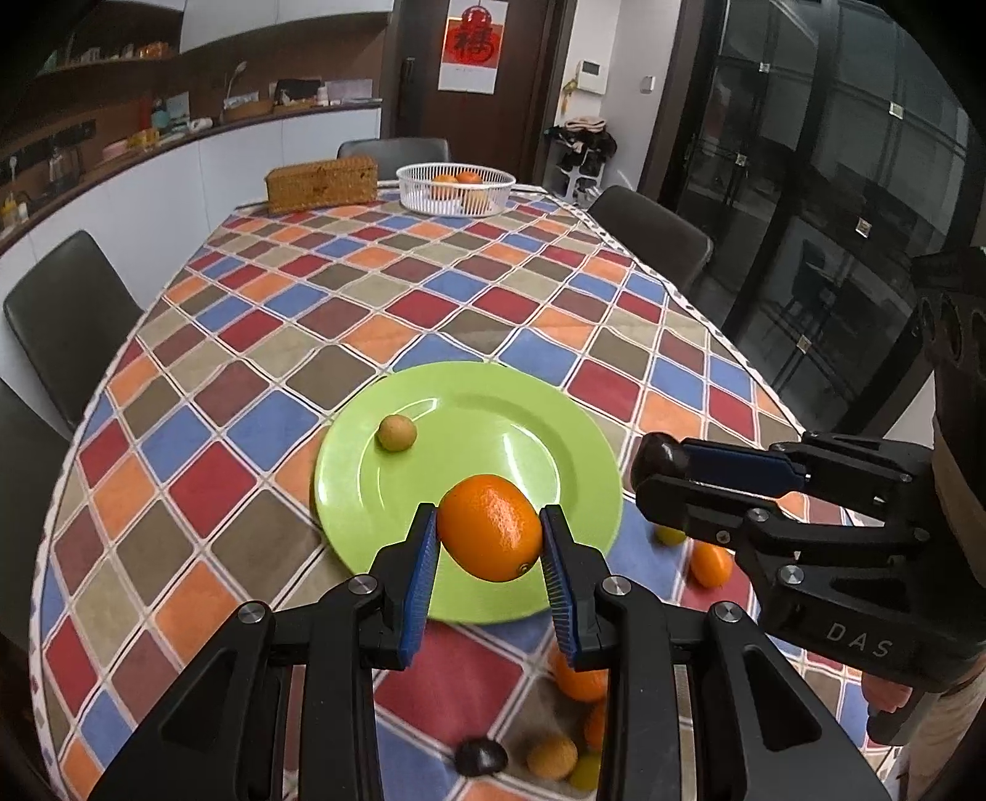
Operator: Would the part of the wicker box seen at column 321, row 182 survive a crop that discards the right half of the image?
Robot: yes
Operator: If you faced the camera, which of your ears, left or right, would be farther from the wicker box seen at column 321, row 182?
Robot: left
